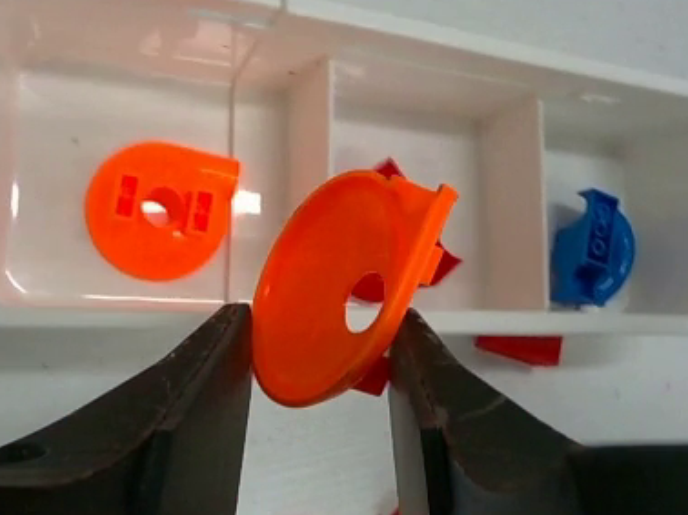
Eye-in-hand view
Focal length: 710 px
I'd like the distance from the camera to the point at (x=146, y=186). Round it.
9 inches, roughly.
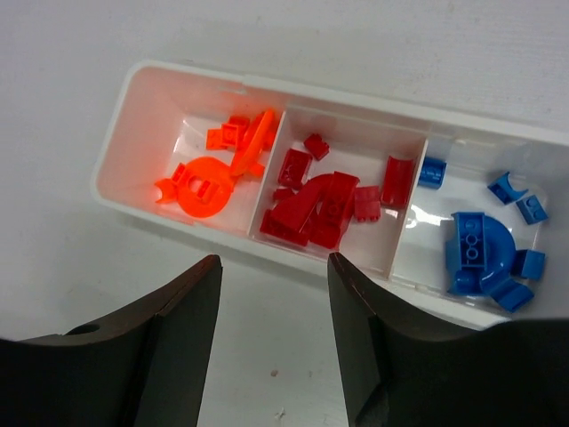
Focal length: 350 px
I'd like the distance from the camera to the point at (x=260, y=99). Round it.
9 inches, roughly.
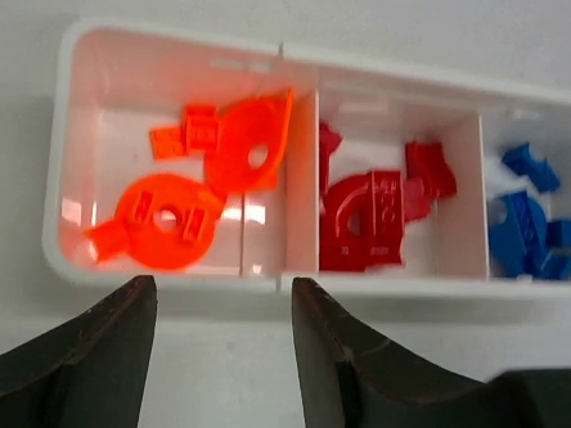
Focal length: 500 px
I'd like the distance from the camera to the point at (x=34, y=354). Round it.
3 inches, roughly.
